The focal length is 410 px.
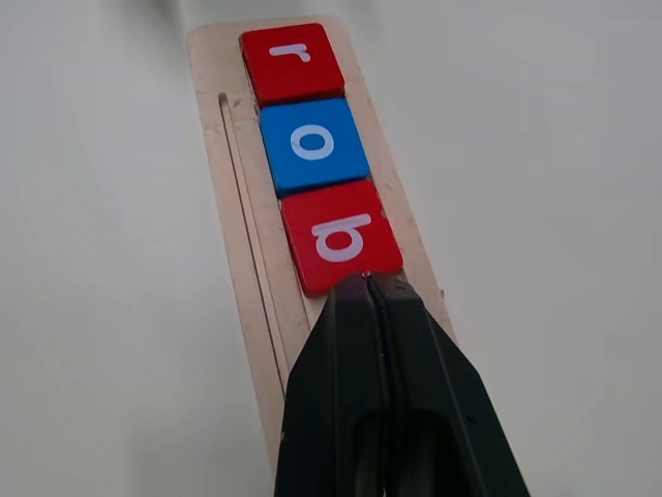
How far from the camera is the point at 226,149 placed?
12.7 centimetres

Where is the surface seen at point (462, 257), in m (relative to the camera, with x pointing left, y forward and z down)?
(-0.049, 0.145, 0.003)

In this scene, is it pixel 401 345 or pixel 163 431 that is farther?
pixel 163 431

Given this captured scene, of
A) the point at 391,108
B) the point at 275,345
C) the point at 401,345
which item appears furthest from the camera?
the point at 391,108

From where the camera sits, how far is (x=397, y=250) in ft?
0.387

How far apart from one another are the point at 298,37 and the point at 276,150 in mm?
47

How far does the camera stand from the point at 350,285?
8.8cm

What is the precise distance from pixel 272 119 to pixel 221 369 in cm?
7.8

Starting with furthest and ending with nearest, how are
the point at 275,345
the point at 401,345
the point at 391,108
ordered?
1. the point at 391,108
2. the point at 275,345
3. the point at 401,345

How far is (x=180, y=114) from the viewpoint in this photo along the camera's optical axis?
15.4cm

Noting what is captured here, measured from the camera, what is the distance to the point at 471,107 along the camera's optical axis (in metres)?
0.169

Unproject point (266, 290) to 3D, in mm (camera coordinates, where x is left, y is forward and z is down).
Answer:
(16, 113, 12)

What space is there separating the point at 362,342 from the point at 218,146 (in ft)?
0.282

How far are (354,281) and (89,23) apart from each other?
15.4 cm

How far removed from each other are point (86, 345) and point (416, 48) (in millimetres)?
169

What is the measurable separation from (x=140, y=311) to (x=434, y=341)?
0.306 ft

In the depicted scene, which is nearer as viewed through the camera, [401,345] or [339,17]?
[401,345]

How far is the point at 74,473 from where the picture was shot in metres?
0.108

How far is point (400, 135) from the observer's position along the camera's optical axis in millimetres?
160

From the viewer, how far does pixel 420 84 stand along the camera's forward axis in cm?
17.0

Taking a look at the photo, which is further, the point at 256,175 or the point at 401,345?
the point at 256,175

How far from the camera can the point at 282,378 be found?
10.4cm

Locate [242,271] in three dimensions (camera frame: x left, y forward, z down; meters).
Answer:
(0.023, 0.114, 0.007)
